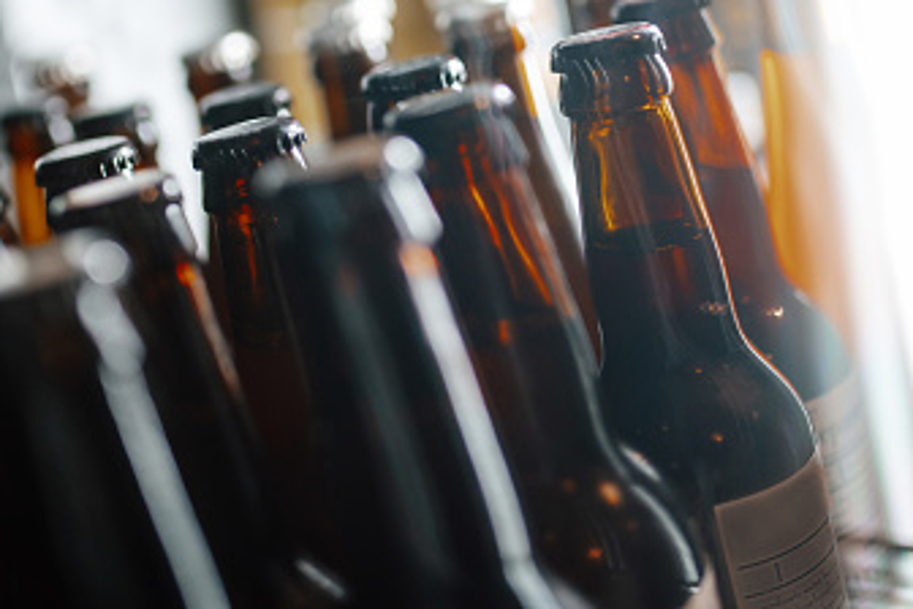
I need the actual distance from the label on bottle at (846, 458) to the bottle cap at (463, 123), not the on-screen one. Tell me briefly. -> Estimated: 6.2 inches.
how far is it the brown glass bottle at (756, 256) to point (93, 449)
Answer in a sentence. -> That's roughly 10.0 inches.
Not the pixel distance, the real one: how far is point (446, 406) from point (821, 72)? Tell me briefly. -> Approximately 11.5 inches.
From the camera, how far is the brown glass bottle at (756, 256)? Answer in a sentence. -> It's 22.1 inches away.
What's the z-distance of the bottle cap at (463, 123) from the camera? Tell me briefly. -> 18.1 inches from the camera.
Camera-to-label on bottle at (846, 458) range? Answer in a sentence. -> The camera is 20.6 inches from the label on bottle at (846, 458).
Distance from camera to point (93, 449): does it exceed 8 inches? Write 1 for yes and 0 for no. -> 1
